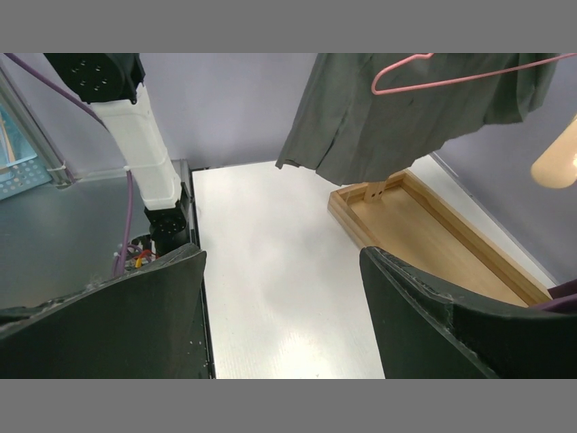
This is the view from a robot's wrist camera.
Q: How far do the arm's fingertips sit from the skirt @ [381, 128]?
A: 37.9cm.
